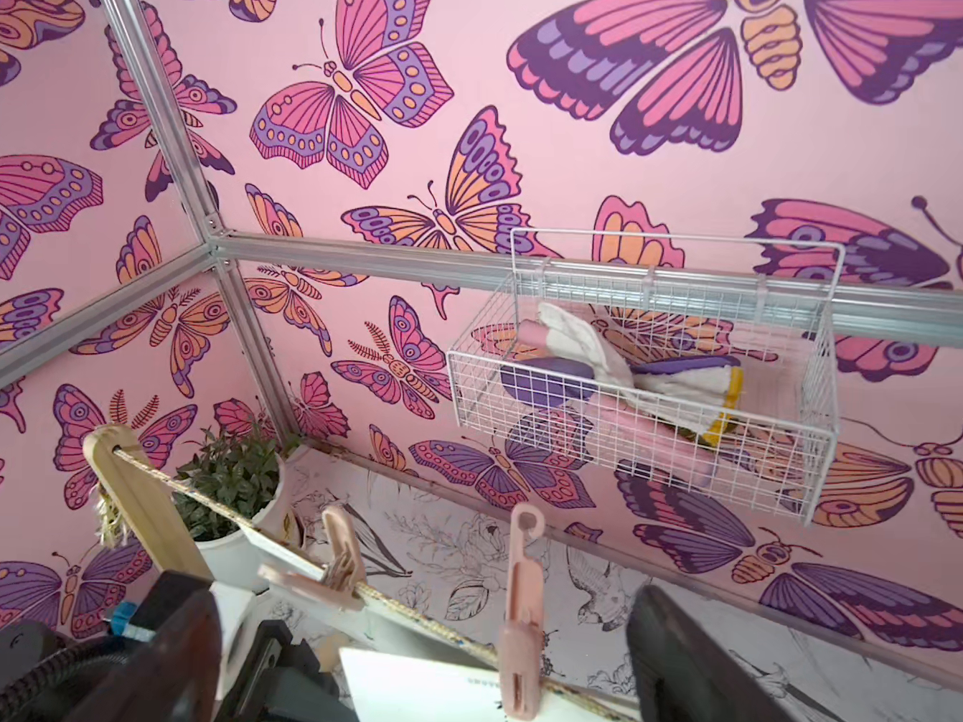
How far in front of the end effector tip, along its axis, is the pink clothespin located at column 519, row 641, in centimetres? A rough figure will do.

5 centimetres.

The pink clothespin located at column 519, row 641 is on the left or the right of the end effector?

Right.

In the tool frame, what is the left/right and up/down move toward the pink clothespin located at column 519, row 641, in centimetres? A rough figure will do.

3 centimetres to the right; 8 centimetres down.

